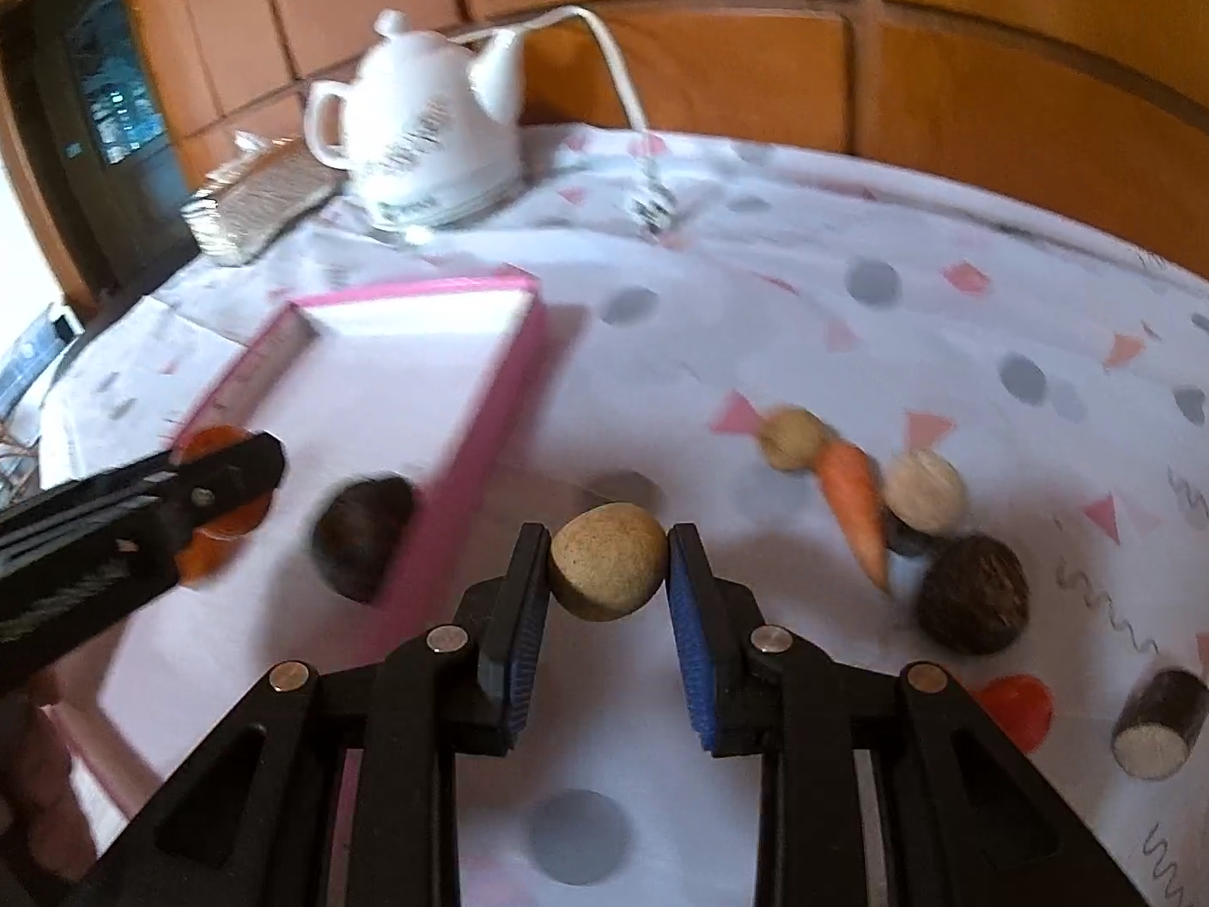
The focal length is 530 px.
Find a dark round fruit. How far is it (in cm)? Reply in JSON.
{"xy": [361, 528], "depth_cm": 16.5}
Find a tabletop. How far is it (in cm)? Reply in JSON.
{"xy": [962, 331], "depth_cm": 23.3}
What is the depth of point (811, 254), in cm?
27.9
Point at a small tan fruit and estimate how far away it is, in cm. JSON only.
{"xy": [608, 560], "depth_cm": 10.4}
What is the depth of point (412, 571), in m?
0.153
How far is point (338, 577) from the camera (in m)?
0.157
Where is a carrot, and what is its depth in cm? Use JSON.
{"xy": [855, 502], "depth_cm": 16.8}
